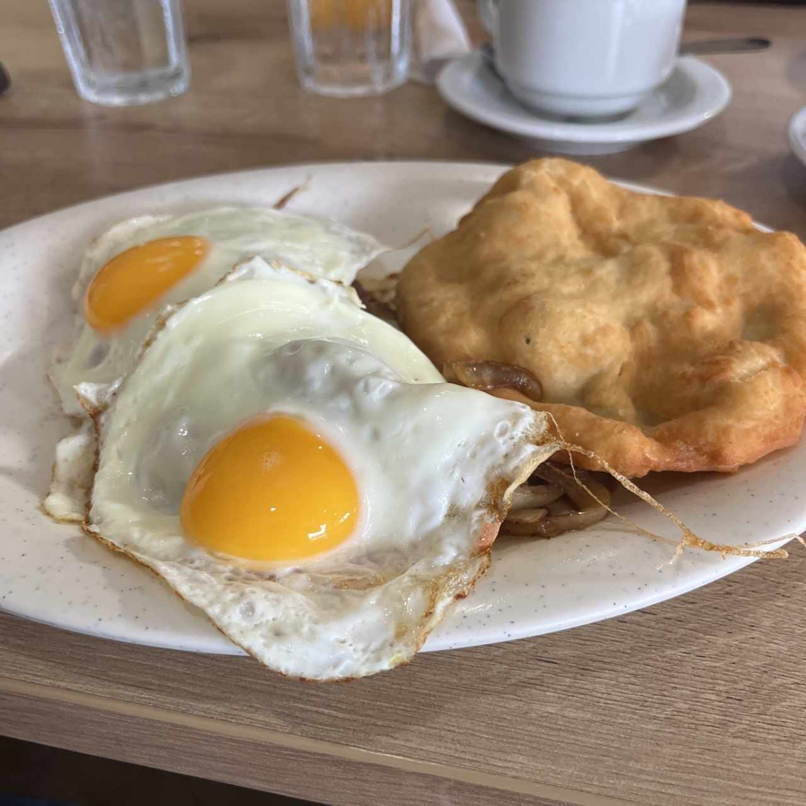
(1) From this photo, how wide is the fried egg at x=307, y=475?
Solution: Around 4.6 inches
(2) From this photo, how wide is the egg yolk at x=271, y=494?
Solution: Around 1.5 inches
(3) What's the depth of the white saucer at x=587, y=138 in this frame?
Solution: Around 19.1 inches
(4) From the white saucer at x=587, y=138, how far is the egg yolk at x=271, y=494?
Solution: Around 9.5 inches
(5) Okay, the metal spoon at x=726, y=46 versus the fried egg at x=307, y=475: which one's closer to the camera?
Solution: The fried egg
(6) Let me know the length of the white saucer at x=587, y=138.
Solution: Around 4.8 inches
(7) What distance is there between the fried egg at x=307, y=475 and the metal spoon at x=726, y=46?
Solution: Around 13.7 inches
